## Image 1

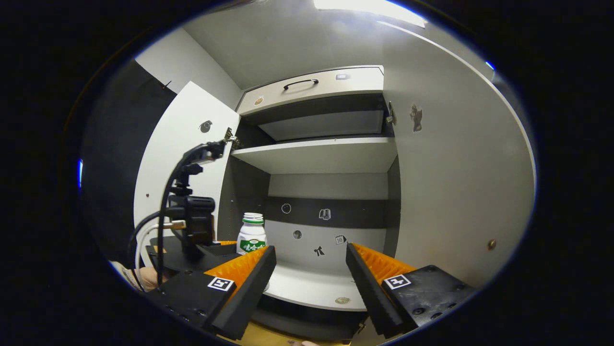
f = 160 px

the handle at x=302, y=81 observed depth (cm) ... 38.1
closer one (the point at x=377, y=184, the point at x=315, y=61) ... point at x=377, y=184
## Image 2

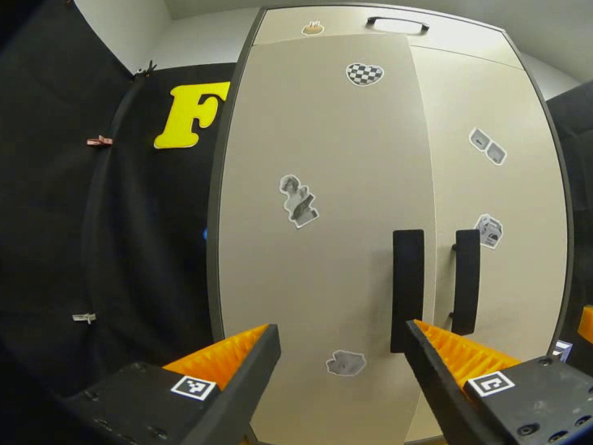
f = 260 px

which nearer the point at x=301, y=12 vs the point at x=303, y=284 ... point at x=303, y=284
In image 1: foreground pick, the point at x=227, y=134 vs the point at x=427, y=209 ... point at x=427, y=209
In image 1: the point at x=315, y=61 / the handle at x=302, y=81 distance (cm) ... 117.3
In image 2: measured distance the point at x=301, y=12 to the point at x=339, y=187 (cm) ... 44.4
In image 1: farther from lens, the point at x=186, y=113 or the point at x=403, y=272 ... point at x=186, y=113
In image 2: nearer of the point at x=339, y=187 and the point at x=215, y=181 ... point at x=339, y=187
